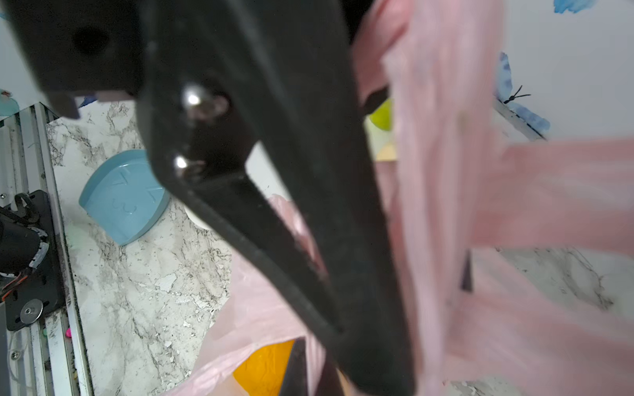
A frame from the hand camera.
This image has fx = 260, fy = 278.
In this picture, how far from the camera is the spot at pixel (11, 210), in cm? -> About 39.1 centimeters
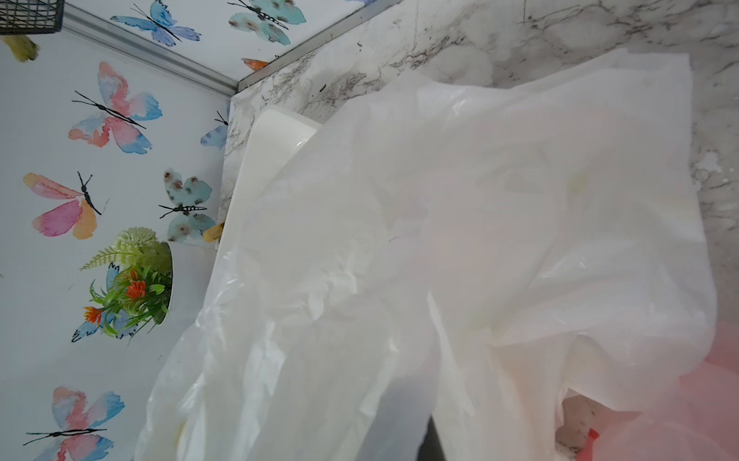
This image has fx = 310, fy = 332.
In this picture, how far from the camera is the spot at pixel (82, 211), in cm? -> About 60.9 centimeters
